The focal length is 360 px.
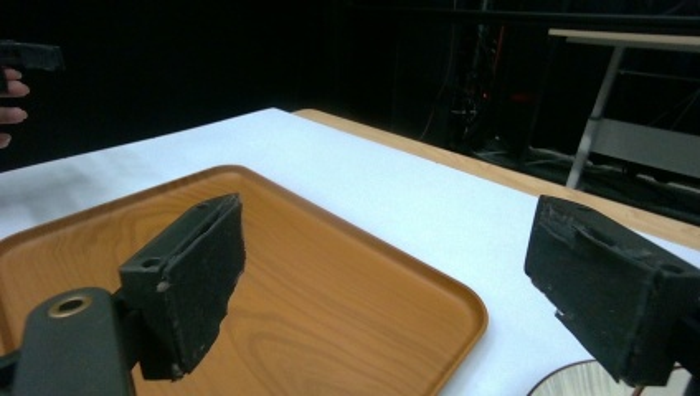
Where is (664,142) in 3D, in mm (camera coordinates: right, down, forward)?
(1201, -214, 1352)

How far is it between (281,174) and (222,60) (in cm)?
80.7

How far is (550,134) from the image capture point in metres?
2.08

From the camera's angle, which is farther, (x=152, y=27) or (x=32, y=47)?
(x=152, y=27)

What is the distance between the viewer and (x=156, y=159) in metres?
0.53

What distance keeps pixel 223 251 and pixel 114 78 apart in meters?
1.03

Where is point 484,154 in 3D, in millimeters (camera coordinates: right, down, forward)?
(793, -261, 2087)

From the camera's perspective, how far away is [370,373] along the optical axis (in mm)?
231

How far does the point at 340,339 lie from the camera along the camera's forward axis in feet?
0.83

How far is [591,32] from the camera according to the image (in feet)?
3.33

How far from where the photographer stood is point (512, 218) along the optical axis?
39.7 centimetres

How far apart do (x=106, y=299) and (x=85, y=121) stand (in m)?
1.02

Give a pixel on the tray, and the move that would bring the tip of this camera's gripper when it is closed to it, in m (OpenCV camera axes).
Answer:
[331,273], offset (-0.024, 0.057, 0.202)

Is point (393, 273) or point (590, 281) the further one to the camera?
point (393, 273)

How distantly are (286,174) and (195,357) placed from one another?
0.42 meters

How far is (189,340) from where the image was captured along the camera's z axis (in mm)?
71

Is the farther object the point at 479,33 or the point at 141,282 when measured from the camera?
the point at 479,33

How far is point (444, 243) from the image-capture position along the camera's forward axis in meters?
0.36
